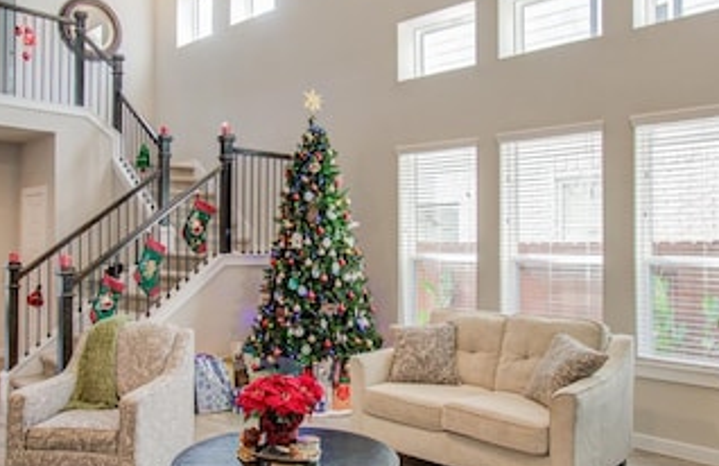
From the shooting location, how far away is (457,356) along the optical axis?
4.60 metres

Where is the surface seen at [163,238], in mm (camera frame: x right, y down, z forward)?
(-2202, 58, 7502)

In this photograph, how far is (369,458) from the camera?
3.09 m

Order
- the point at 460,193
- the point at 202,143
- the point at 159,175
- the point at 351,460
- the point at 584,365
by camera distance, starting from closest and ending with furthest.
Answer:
the point at 351,460 → the point at 584,365 → the point at 460,193 → the point at 159,175 → the point at 202,143

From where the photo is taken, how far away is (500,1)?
5580 millimetres

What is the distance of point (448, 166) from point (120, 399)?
3.42 metres

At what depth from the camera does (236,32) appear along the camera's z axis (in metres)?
8.06

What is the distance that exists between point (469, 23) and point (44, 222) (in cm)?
535

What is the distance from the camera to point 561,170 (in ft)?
17.2

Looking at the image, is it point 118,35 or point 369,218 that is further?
point 118,35

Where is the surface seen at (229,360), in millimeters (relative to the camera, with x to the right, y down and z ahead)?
(-1263, 1230, 6498)

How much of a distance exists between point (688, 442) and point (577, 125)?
2.32 metres

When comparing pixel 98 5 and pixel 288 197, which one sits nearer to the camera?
pixel 288 197

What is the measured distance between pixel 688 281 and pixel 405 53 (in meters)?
3.19

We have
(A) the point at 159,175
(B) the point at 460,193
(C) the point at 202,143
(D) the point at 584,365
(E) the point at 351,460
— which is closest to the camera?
(E) the point at 351,460

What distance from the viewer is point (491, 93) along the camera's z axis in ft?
18.5

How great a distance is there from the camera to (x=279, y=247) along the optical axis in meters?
5.99

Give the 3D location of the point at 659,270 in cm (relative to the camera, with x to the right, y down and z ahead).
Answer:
(208, 26, 479)

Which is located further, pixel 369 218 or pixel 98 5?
pixel 98 5

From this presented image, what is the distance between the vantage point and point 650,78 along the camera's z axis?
4.75m

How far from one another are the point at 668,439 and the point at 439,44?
377 centimetres

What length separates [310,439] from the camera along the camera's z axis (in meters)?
3.01

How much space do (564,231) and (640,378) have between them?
119 centimetres
